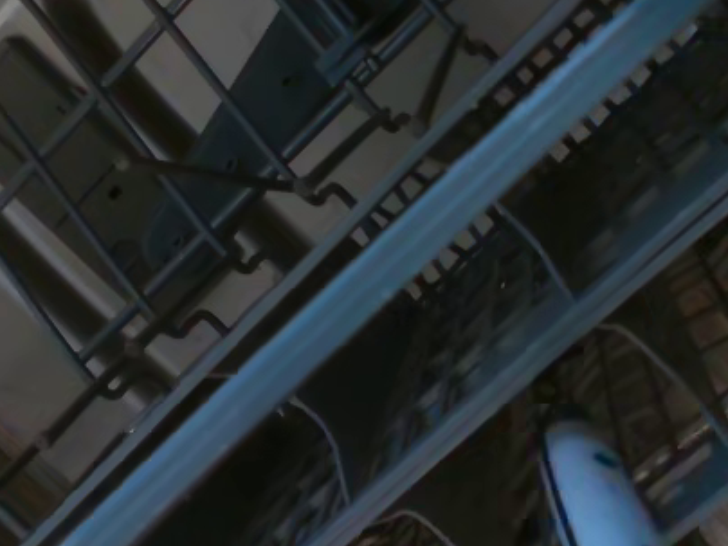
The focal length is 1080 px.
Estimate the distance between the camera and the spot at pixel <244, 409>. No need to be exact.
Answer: The distance between the lens and the spot at pixel <244, 409> is 0.12 metres.
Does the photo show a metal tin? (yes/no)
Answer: no
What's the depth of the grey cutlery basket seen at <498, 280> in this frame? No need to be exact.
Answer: Measured from the camera, the grey cutlery basket seen at <498, 280> is 0.26 metres away.
